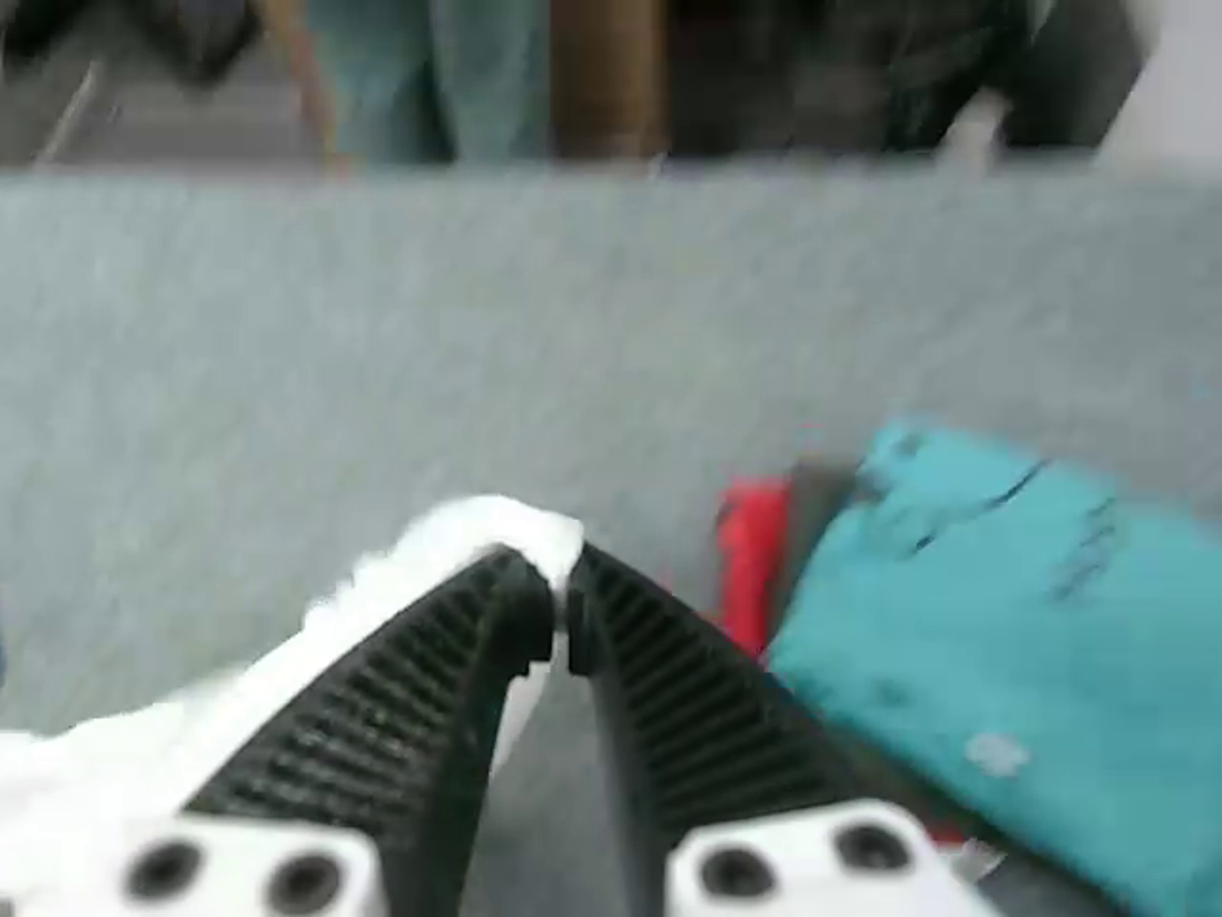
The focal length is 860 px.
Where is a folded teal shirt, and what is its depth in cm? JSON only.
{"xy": [991, 633], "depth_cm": 31.6}
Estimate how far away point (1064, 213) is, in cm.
46.5
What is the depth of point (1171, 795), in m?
0.277
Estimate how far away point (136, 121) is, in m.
1.820
